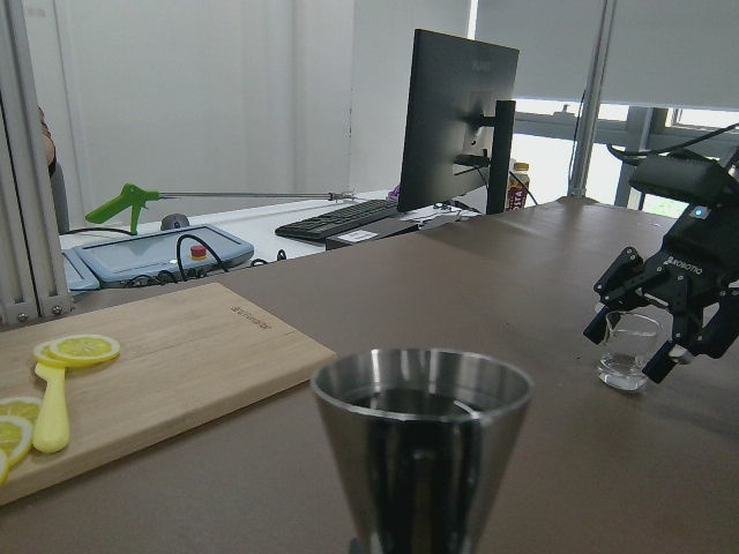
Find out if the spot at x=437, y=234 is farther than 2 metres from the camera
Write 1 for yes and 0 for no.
0

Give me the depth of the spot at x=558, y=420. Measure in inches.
Roughly 18.0 inches

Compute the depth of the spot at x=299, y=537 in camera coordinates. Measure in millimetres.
Roughly 330 millimetres

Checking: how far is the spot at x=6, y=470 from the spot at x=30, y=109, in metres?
Roughly 0.356 metres

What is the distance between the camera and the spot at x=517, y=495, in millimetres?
Roughly 371 millimetres

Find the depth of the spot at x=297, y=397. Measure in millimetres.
Roughly 474 millimetres

